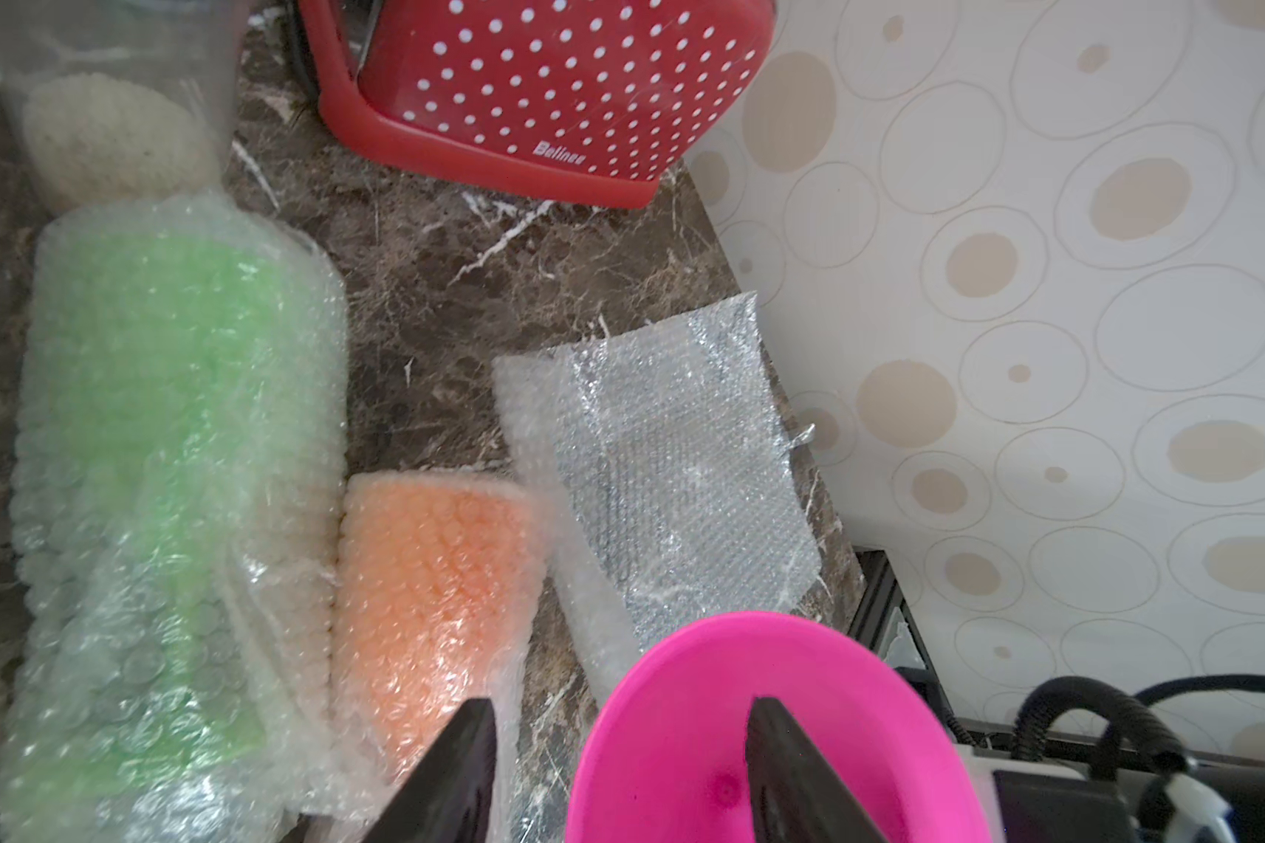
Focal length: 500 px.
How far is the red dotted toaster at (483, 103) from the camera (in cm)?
32.6
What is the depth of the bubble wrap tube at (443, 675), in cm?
22.4
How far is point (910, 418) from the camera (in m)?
0.593
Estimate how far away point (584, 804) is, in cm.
11.1
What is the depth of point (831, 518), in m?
0.605
